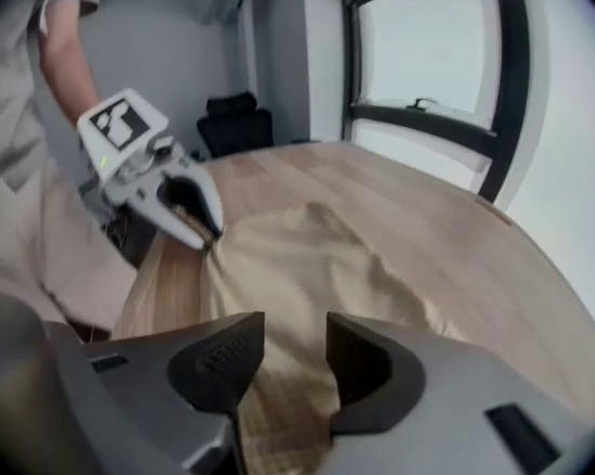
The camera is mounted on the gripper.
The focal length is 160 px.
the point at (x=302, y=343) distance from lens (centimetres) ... 11
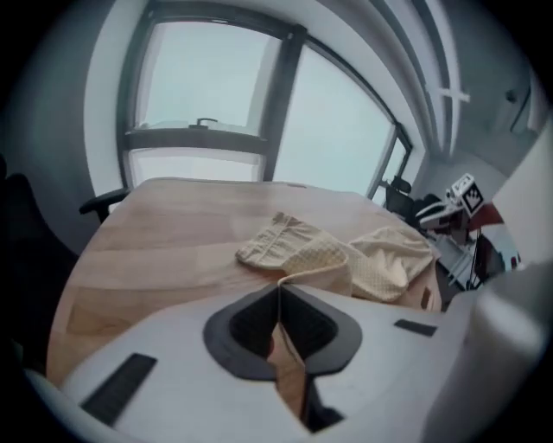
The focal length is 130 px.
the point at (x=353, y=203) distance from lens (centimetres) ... 67
